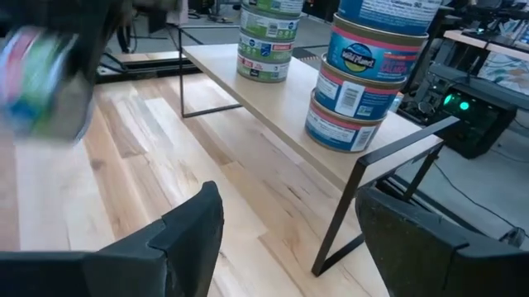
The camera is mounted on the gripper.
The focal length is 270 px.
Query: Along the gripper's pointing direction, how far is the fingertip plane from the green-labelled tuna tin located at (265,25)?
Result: 30 centimeters.
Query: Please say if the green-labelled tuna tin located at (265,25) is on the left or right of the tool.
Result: Left.
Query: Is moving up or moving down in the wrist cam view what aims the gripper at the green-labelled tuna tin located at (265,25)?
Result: Up.
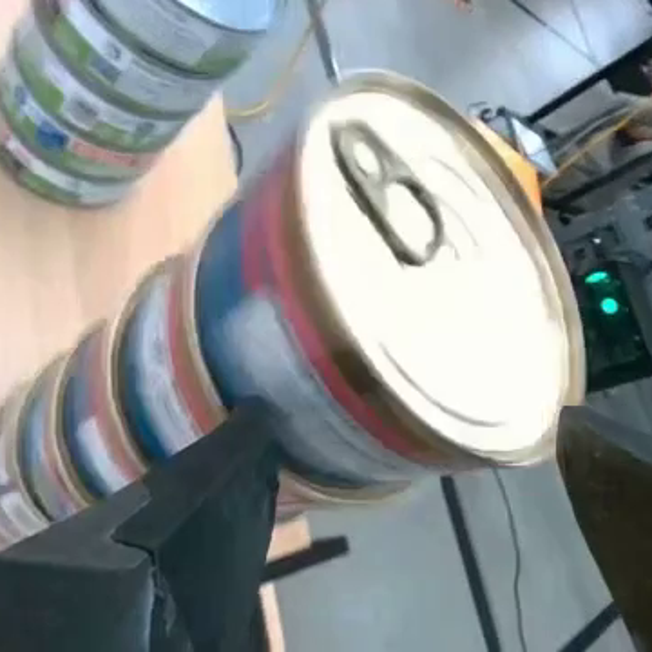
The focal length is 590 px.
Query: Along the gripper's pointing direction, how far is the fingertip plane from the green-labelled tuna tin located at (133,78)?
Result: 17 centimeters.
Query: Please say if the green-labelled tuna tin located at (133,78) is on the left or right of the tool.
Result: Left.
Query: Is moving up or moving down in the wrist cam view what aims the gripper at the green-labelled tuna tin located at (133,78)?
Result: Up.
